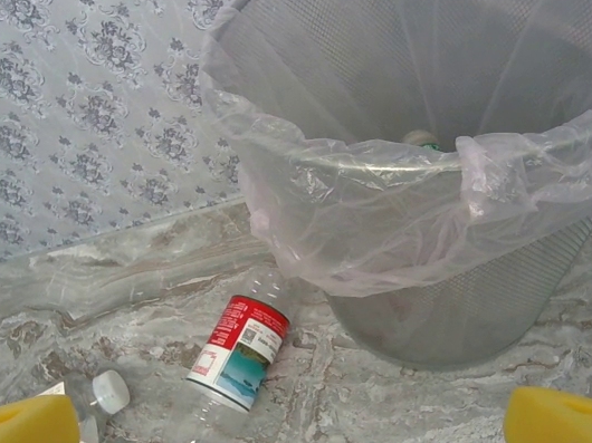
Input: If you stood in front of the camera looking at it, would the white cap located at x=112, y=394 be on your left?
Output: no
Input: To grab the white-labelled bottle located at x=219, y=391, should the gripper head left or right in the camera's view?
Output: left
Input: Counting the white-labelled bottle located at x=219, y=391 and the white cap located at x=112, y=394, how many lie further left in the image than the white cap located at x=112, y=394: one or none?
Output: none
